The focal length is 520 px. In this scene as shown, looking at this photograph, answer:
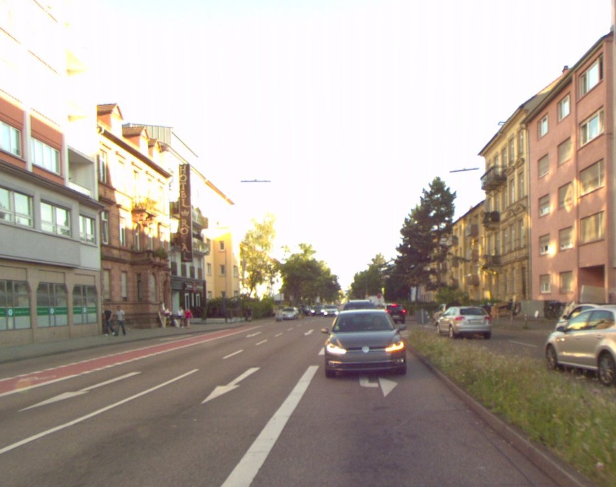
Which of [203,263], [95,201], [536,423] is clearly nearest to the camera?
[536,423]

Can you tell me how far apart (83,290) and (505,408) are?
98.6ft

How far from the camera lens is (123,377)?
1406 centimetres

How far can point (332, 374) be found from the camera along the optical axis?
10.6 metres

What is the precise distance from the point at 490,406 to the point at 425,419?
3.13ft

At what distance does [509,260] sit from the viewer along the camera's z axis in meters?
44.3

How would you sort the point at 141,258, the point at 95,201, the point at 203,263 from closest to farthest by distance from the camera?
the point at 95,201 → the point at 141,258 → the point at 203,263

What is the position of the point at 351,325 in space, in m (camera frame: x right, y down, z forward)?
(1.20, 2.17, 13.37)

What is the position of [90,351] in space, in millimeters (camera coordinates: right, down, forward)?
(-9651, 4947, 23857)

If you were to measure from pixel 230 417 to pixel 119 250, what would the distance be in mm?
30874

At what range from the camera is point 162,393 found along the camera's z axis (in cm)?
1095

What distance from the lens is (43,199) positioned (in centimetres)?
2743

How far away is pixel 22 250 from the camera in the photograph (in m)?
25.4

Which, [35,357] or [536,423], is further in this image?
[35,357]

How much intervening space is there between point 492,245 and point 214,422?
4785 cm

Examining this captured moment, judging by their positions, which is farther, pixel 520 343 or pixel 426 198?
pixel 426 198

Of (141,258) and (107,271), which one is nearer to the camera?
(107,271)

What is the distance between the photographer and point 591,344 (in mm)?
9393

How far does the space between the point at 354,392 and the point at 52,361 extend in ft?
46.1

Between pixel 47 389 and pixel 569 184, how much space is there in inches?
1275

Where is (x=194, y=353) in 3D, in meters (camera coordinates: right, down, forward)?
(-4.27, 4.31, 20.19)

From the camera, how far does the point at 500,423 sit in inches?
240

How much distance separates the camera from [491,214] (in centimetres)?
5292
